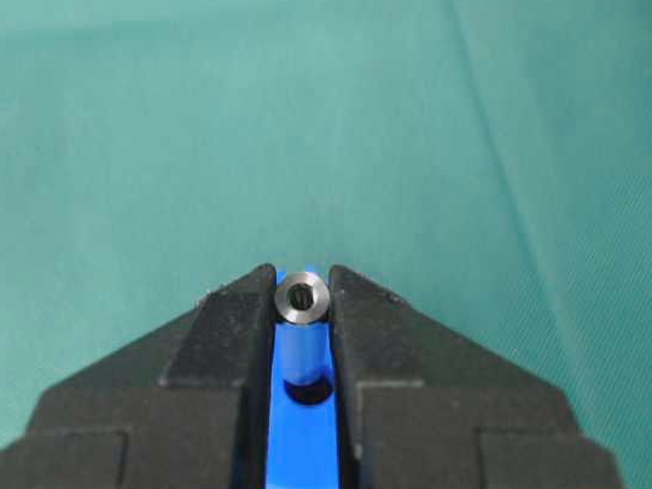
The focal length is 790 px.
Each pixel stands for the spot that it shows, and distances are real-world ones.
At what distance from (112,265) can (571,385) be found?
15.6cm

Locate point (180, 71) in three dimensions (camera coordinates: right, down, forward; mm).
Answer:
(-56, -67, 303)

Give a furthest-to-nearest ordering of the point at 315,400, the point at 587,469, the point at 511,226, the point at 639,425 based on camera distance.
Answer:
the point at 511,226
the point at 639,425
the point at 315,400
the point at 587,469

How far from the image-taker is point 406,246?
0.27 m

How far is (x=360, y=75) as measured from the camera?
302 mm

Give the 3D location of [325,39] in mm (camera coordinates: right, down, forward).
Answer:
(0, -80, 309)

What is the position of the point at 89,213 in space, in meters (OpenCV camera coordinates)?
(-0.084, -0.011, 0.276)

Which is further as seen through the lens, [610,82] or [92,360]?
[610,82]

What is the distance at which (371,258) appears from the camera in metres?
0.27

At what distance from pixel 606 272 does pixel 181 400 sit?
207mm

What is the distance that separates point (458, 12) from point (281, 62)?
73 millimetres

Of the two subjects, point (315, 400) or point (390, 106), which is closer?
point (315, 400)

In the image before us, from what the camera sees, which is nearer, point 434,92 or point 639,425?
point 639,425

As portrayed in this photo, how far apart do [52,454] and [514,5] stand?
0.28m

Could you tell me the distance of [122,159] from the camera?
0.937ft

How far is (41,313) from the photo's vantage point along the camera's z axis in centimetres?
26.0

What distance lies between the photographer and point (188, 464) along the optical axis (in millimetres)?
81

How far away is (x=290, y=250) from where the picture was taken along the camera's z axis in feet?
0.89

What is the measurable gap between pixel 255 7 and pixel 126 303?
13.3cm

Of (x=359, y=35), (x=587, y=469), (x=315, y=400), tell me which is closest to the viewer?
(x=587, y=469)

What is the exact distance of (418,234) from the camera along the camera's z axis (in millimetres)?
272

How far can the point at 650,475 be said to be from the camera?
0.24m

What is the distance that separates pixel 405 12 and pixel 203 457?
0.26 m
